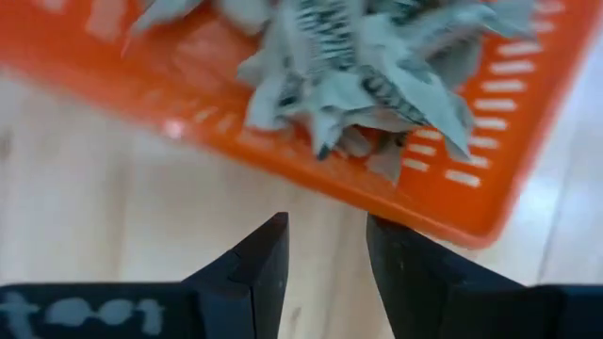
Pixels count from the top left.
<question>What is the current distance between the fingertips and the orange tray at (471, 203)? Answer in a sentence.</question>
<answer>I estimate 1.8 in.</answer>
